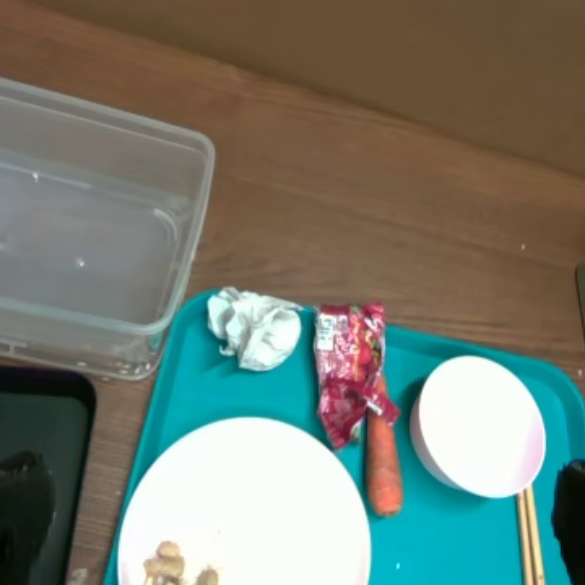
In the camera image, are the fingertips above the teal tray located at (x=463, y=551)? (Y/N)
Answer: Y
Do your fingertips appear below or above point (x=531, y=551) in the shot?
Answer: above
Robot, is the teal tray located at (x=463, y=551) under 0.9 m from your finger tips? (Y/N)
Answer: Y
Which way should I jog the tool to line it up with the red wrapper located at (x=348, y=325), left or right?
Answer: right
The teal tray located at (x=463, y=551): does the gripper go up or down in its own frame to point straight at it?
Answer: down
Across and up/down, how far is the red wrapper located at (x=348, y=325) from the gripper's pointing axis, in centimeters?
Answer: right 3.9 cm, down 16.3 cm
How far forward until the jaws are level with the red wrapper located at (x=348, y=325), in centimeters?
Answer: 34.5 cm
